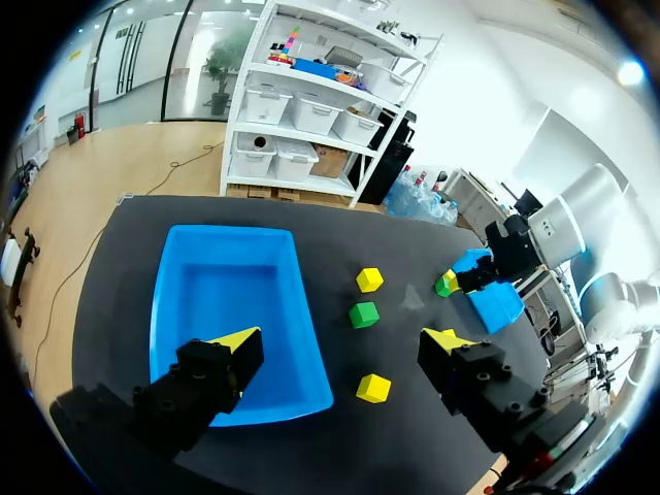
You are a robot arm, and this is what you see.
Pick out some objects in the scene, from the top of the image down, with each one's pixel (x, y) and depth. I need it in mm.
white plastic bin: [382, 81], 1128 mm
white plastic bin: [266, 103], 1061 mm
white plastic bin: [311, 112], 1193 mm
white plastic bin: [353, 126], 1364 mm
white storage shelf: [285, 128], 1206 mm
white plastic bin: [249, 160], 1307 mm
cardboard box: [332, 160], 1673 mm
white plastic bin: [294, 161], 1437 mm
plastic water bottle: [403, 177], 1942 mm
white storage shelf: [341, 186], 1812 mm
yellow cube: [369, 279], 355 mm
blue plastic tray: [212, 282], 266 mm
green cube: [442, 288], 438 mm
blue plastic tray: [498, 305], 409 mm
green cube: [362, 315], 301 mm
yellow cube: [372, 388], 230 mm

